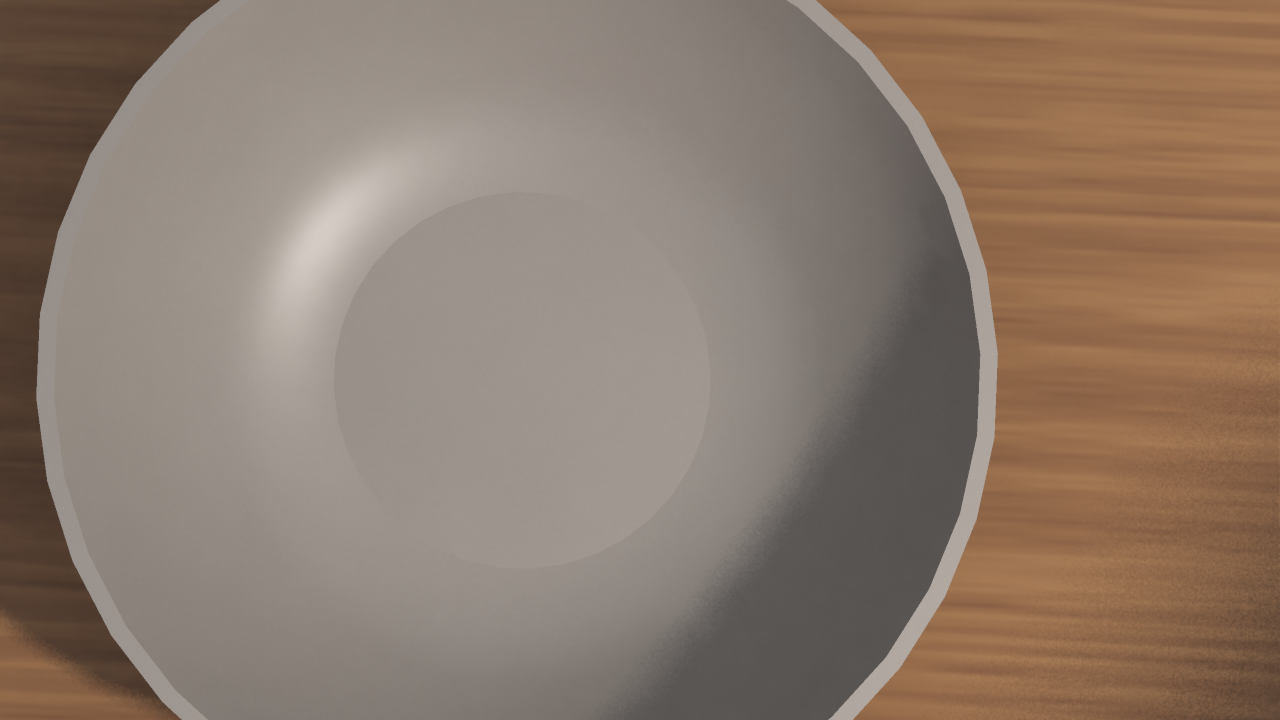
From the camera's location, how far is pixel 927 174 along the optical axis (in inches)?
35.55

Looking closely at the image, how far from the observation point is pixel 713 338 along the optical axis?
947 millimetres

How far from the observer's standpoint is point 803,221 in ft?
3.070

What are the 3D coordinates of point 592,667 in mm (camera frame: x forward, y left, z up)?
(938, 8, -55)

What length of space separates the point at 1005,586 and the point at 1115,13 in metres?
0.106

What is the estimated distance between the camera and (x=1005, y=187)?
3.123 ft

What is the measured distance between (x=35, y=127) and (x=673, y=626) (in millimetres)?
147

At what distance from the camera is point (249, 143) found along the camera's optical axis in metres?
0.930

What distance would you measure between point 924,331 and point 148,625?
0.144m

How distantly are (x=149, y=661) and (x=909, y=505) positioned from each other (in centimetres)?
13.5

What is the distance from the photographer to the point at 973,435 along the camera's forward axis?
2.958 ft

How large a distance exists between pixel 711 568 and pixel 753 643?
1.9 cm

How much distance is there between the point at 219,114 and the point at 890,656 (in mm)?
151

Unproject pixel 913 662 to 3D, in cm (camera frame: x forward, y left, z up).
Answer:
(95.0, -4.9, -5.5)

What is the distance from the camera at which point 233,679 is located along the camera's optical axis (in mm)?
915

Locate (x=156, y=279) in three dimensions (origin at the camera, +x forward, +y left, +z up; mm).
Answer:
(925, 85, 14)

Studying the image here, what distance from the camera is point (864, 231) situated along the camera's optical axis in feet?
3.040

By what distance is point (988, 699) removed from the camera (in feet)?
3.117
